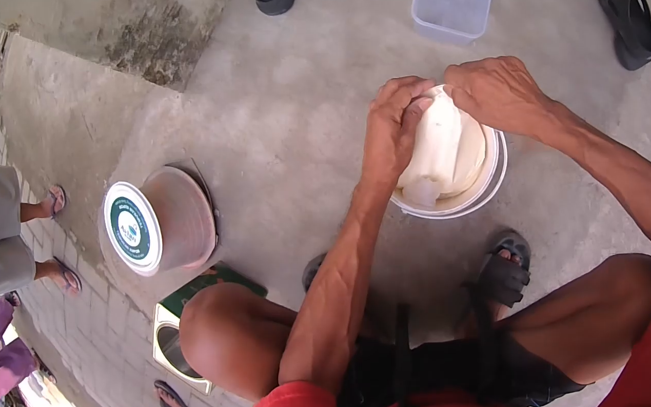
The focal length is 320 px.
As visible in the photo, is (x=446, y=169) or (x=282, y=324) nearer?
(x=282, y=324)

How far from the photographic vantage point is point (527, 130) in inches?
10.14

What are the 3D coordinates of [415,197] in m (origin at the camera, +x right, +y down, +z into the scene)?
(0.123, -0.007, 0.420)

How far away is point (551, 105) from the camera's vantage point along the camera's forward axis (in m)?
0.247

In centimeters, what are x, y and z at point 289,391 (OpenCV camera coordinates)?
(-4.3, 18.3, 27.0)

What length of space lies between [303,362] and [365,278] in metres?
0.116

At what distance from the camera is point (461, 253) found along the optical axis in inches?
23.16

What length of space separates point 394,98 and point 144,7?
1.461 feet

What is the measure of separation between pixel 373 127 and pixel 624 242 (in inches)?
27.61

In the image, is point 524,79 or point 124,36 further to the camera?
point 124,36

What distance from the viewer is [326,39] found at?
22.39 inches

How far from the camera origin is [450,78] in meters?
0.307

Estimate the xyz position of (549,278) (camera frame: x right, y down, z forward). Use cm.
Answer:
(48.6, 18.6, 56.3)

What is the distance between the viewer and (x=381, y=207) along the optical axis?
0.348m

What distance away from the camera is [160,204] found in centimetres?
56.5

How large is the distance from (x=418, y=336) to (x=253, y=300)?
481 mm

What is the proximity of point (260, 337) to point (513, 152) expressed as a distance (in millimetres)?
559

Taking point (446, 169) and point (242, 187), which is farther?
point (242, 187)

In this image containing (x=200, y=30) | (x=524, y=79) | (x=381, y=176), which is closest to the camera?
(x=524, y=79)

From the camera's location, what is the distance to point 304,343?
0.301 meters

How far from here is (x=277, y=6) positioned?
549 millimetres

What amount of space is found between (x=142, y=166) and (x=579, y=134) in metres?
0.900

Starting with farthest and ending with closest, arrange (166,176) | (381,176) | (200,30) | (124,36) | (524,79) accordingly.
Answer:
(166,176)
(200,30)
(124,36)
(381,176)
(524,79)
